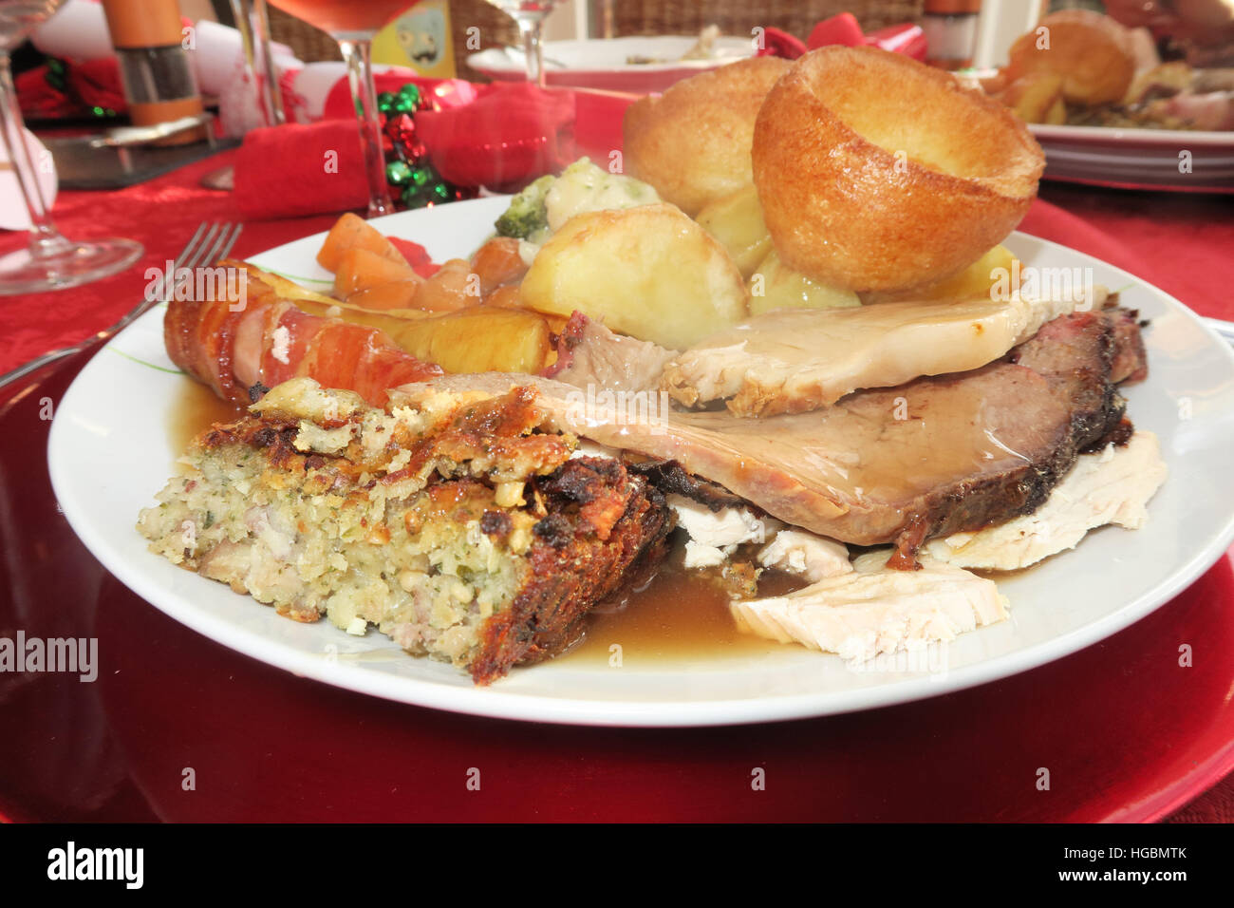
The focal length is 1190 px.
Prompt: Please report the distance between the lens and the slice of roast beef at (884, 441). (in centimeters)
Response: 29.4 centimeters.

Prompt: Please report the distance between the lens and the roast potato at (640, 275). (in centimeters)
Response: 34.0 centimeters.

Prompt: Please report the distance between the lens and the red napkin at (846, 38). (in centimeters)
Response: 60.4 centimeters.

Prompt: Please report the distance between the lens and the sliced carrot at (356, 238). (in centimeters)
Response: 40.2 centimeters.

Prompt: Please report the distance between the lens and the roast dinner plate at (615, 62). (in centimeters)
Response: 71.1 centimeters.

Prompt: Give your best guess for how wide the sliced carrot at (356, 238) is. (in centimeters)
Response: 2.4 centimeters.

